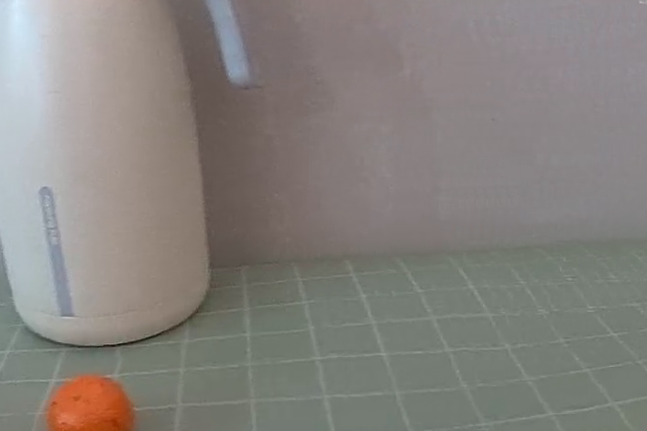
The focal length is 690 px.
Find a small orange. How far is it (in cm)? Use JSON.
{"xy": [91, 413], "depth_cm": 29.6}
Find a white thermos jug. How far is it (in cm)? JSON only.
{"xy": [91, 120], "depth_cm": 35.4}
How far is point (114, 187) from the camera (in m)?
0.368
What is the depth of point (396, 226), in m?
0.504
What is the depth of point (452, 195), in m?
0.493
